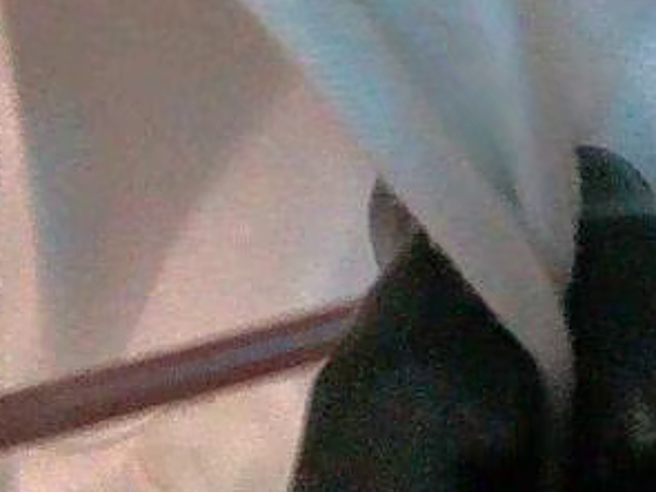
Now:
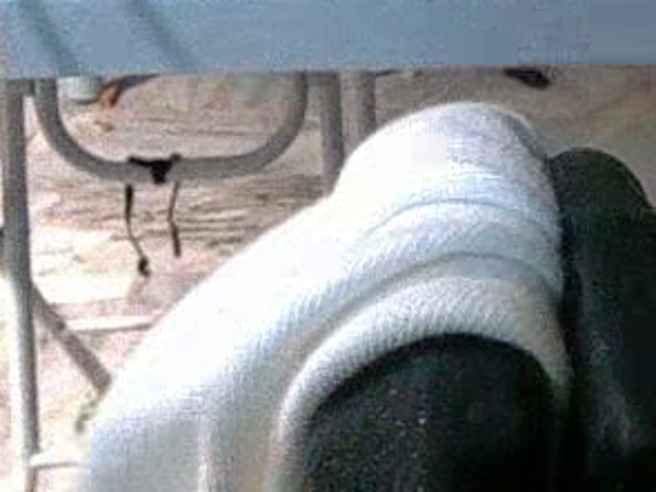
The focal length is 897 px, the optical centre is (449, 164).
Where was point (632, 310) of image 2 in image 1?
on the gripper
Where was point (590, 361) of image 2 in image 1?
on the gripper
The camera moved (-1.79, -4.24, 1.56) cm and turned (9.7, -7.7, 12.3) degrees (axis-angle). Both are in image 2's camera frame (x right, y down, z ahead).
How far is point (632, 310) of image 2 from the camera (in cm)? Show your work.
Same point in image 1: it moves with the camera, so can't triangulate
Depth ≈ 6.5 cm
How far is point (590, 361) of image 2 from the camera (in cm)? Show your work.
Same point in image 1: it moves with the camera, so can't triangulate
Depth ≈ 6.2 cm
